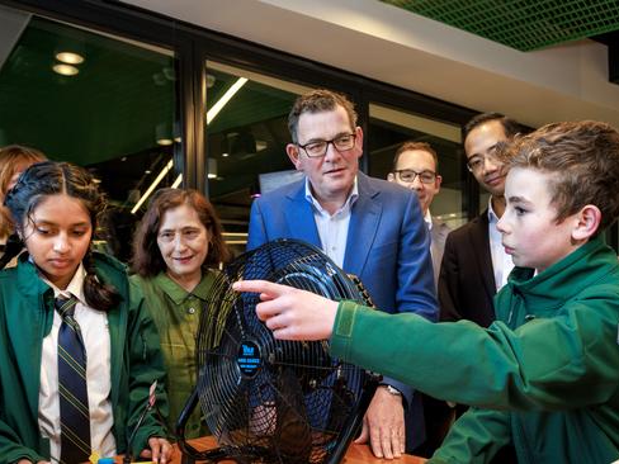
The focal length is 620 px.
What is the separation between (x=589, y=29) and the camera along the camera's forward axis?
146 inches

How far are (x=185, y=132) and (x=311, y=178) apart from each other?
5.37ft

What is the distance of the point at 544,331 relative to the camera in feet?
3.06

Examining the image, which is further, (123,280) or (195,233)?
(195,233)

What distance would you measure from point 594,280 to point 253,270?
0.58m

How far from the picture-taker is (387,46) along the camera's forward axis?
11.4 ft

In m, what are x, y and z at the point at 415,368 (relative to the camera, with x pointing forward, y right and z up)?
(0.88, 0.15, -0.19)

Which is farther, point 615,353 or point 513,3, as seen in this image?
point 513,3

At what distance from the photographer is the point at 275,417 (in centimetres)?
96

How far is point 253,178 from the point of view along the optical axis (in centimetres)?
368

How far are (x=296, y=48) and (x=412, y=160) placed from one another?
0.98 meters

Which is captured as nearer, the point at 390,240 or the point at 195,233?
the point at 390,240

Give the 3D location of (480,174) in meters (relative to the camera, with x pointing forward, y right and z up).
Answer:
(2.59, 0.71, 0.24)

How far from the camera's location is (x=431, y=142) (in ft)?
15.4

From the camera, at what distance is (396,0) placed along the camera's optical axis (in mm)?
3372

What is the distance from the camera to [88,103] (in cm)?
307

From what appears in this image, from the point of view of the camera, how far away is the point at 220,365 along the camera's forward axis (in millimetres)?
1054

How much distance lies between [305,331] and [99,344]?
890mm

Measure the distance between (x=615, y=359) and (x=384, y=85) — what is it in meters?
3.35

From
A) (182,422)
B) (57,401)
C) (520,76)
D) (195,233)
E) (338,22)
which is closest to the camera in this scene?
(182,422)

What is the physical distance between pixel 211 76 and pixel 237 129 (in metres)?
0.35

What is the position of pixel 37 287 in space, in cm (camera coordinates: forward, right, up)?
(149, -66, -13)

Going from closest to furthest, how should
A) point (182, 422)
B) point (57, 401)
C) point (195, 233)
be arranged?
1. point (182, 422)
2. point (57, 401)
3. point (195, 233)
